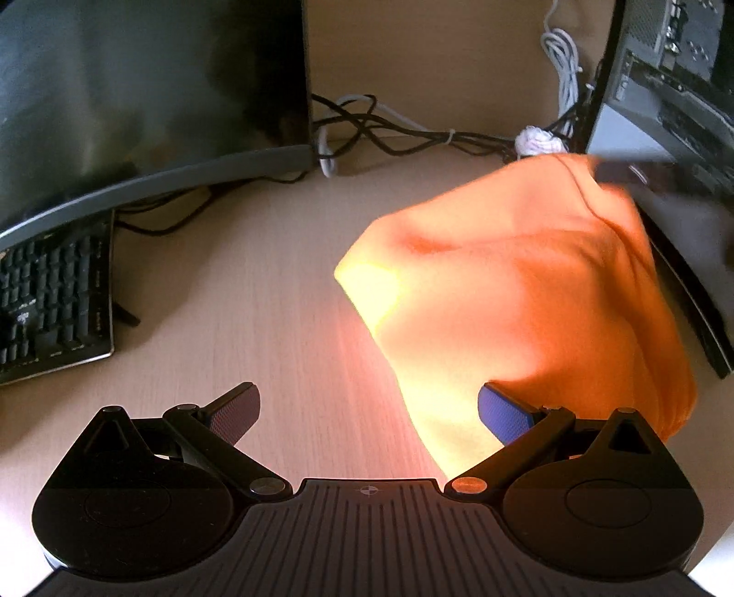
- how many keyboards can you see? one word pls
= One
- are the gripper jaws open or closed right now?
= Open
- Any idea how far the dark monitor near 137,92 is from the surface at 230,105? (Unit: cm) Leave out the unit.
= 5.9
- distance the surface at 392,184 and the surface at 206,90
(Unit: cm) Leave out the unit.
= 22.3
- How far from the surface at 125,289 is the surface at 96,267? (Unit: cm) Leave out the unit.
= 3.7
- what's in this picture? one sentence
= A black gripper reaches over a light wood desk with a bright orange piece of fabric on it, next to a monitor, a black keyboard, some cables and what looks like a computer case.
